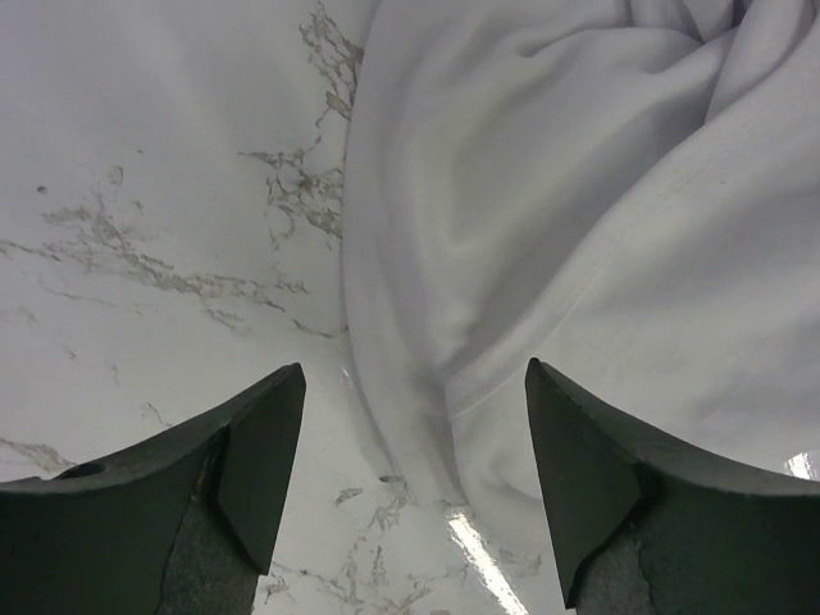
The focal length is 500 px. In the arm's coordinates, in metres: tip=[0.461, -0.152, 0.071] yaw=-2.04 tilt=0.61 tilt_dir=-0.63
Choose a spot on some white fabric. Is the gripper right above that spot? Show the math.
White fabric: at (582, 188)
Going straight down, the gripper lands at: (397, 316)
Offset right in the picture ≈ 0.074 m
Offset up in the picture ≈ 0.050 m
Picture right, in the arm's axes = (cos(yaw), sin(yaw)) = (cos(-2.04), sin(-2.04)) = (-0.452, -0.892)
Picture up, in the arm's axes = (-sin(yaw), cos(yaw)) = (0.892, -0.452)
Move = offset right × picture right + offset up × picture up = 0.074 × (-0.452, -0.892) + 0.050 × (0.892, -0.452) = (0.011, -0.089) m
Target = tip + move = (0.461, -0.152) + (0.011, -0.089) = (0.472, -0.241) m
Length of the move = √(0.011² + (-0.089)²) = 0.090 m
Lined up (within 0.02 m)? 0.090 ≥ 0.02, so no
